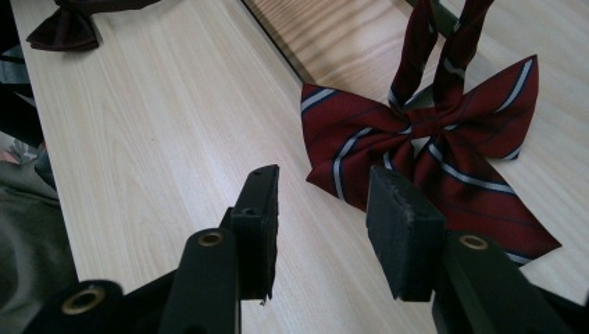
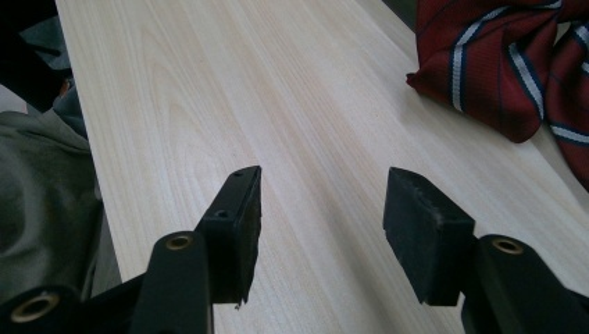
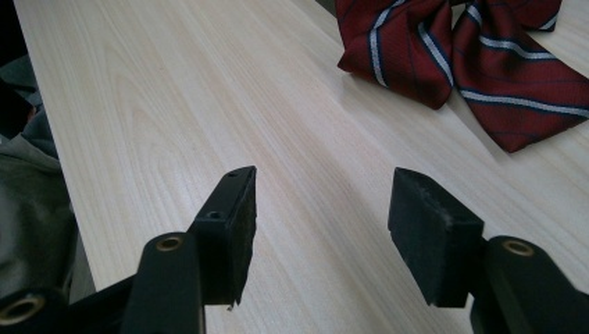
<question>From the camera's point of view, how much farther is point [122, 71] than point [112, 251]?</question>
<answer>5.5 centimeters</answer>
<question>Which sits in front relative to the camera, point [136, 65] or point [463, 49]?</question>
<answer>Point [463, 49]</answer>
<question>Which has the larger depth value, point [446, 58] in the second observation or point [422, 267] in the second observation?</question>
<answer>Point [446, 58] in the second observation</answer>
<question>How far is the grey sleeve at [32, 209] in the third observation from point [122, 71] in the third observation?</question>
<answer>14.7 centimeters</answer>
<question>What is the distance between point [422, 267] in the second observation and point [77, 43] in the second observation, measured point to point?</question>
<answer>31.0 centimeters</answer>
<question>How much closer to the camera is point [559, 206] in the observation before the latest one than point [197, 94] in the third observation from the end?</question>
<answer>11.1 centimeters</answer>
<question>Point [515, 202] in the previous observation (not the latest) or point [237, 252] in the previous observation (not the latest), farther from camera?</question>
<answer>Point [515, 202] in the previous observation (not the latest)</answer>
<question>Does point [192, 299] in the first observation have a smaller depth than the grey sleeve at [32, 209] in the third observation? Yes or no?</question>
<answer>Yes</answer>
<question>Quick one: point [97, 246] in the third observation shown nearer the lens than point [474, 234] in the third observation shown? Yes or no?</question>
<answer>No</answer>
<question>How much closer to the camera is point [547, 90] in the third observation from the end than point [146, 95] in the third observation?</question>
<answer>4.5 centimeters</answer>
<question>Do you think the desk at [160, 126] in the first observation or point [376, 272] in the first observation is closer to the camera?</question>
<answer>Point [376, 272] in the first observation</answer>
